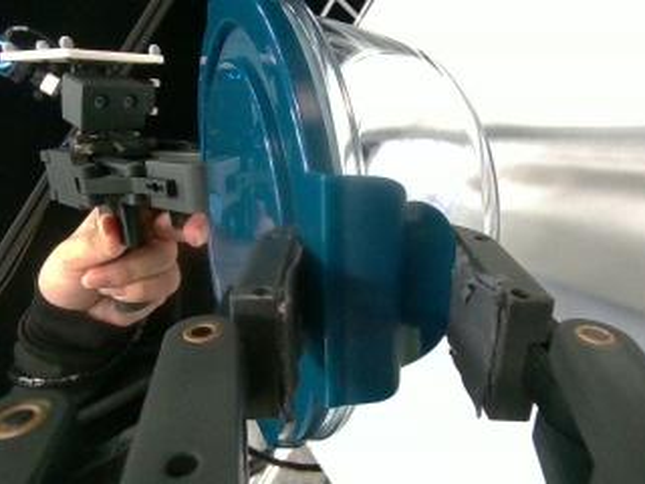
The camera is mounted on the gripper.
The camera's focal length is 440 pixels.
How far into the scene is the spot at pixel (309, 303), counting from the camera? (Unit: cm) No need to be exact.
9cm.
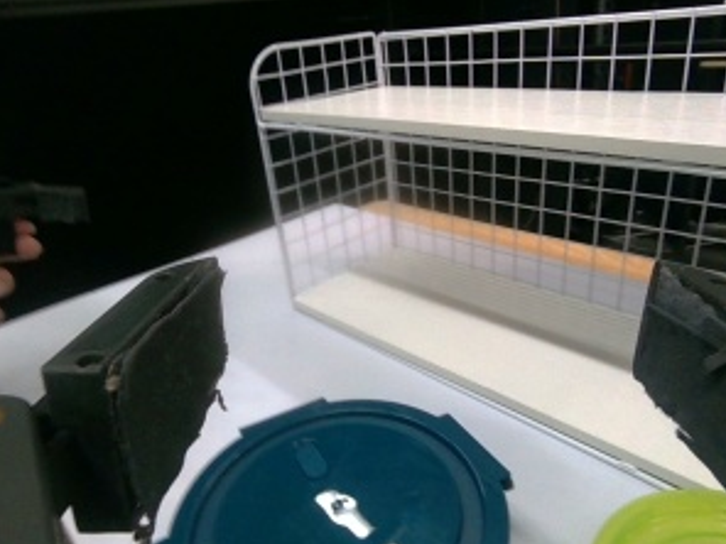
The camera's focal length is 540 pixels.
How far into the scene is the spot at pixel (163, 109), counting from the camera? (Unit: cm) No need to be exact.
124cm.
